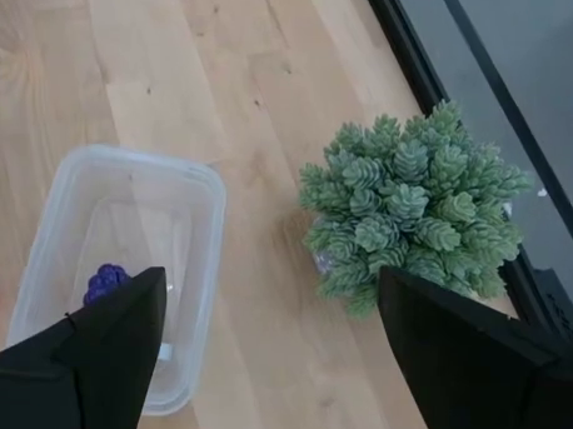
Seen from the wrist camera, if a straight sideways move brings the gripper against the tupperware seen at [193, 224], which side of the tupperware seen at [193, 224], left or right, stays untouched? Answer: left
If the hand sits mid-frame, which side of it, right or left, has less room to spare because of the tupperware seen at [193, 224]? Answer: left
